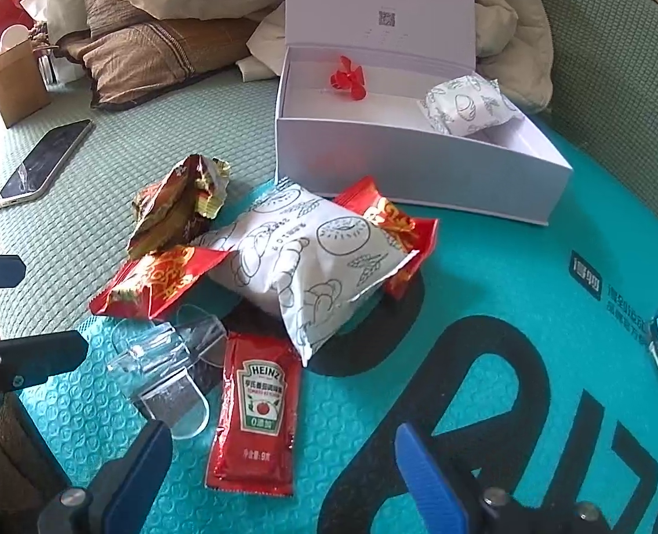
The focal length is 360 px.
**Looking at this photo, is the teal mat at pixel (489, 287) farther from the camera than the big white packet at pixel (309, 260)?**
yes

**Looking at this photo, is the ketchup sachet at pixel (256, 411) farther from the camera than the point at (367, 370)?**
no

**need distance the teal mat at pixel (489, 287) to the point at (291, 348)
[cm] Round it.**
13 cm

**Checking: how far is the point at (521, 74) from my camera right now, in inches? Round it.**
15 in

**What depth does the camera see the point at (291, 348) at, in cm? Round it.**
17 cm

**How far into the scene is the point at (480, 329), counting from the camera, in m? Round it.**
0.19 m

